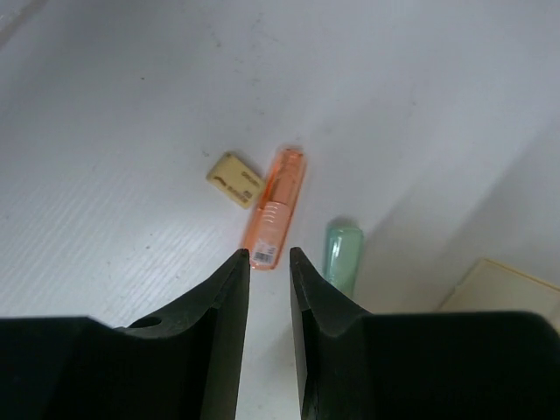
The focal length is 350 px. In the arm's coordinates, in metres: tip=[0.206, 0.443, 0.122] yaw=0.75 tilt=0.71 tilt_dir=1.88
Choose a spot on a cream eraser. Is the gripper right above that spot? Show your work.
Cream eraser: at (230, 175)
Going straight down, the gripper lands at: (226, 211)
Error right in the picture ≈ 0.001 m
Error up in the picture ≈ 0.025 m
Picture right, in the arm's axes = (cos(yaw), sin(yaw)) = (cos(0.75), sin(0.75)) = (0.732, 0.682)
Picture up, in the arm's axes = (-sin(yaw), cos(yaw)) = (-0.682, 0.732)
Move = error right * picture right + error up * picture up = 0.001 * (0.732, 0.682) + 0.025 * (-0.682, 0.732) = (-0.016, 0.019) m
Goal = tip + move = (0.206, 0.443) + (-0.016, 0.019) = (0.190, 0.462) m
Length of the move = sqrt((-0.016)^2 + 0.019^2) = 0.025 m
Lined up (within 0.02 m)? 0.025 >= 0.02, so no
